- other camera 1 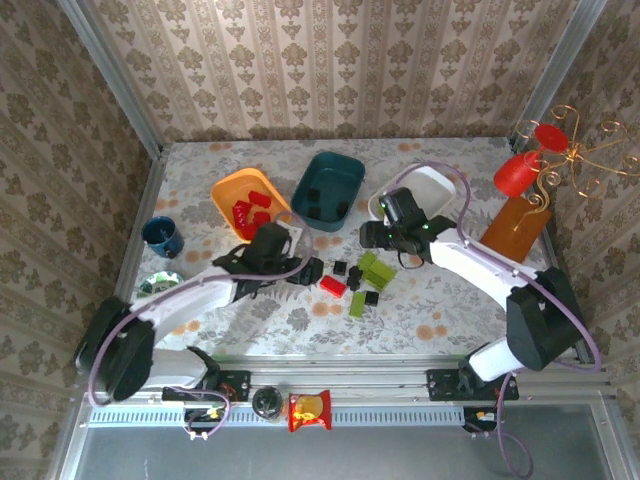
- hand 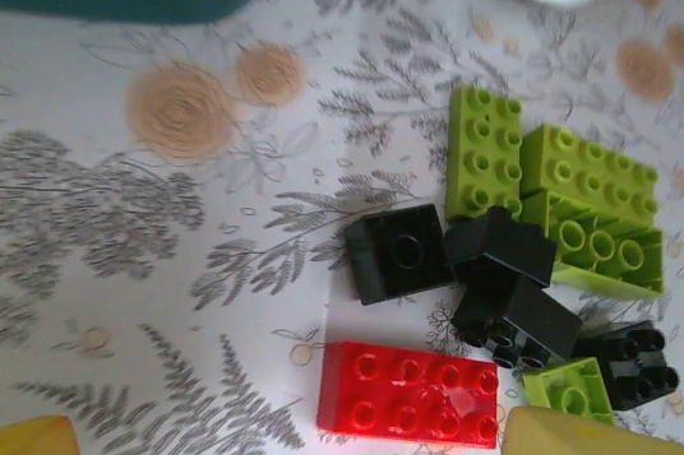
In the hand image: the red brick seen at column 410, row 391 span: 2.6 inches
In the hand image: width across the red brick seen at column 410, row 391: 1.3 inches
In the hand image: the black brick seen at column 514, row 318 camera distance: 7.1 inches
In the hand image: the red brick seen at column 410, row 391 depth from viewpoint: 6.9 inches
